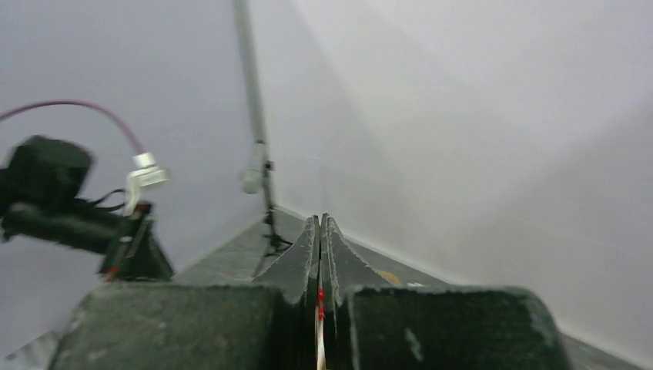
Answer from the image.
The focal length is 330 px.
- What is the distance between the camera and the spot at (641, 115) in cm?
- It's roughly 53.3 cm from the lens.
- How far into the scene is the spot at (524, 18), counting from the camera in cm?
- 57.8 cm or so.
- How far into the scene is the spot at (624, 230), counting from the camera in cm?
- The spot at (624, 230) sits about 61.0 cm away.
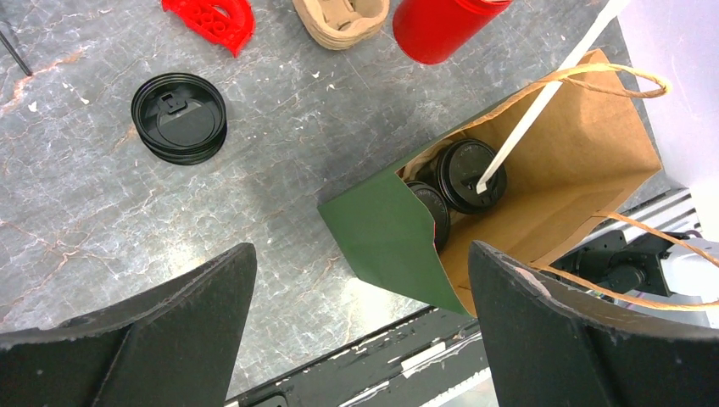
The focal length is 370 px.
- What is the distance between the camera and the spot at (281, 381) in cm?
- It's roughly 44.9 cm from the lens.
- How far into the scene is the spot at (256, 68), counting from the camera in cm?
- 46.7 cm or so.
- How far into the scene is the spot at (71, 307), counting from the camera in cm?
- The spot at (71, 307) sits about 38.8 cm away.
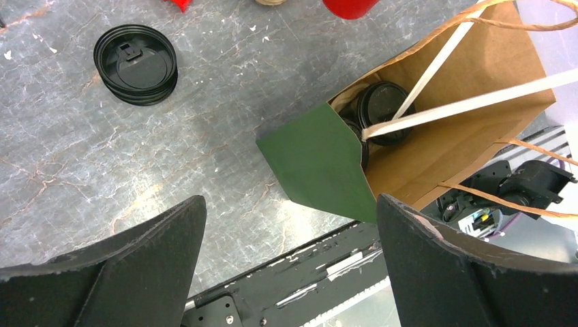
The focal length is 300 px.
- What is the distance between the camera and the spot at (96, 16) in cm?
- It's roughly 39.2 cm from the lens.
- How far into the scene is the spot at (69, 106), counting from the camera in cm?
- 38.1 cm or so.
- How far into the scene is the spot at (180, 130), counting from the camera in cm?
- The spot at (180, 130) sits about 42.4 cm away.
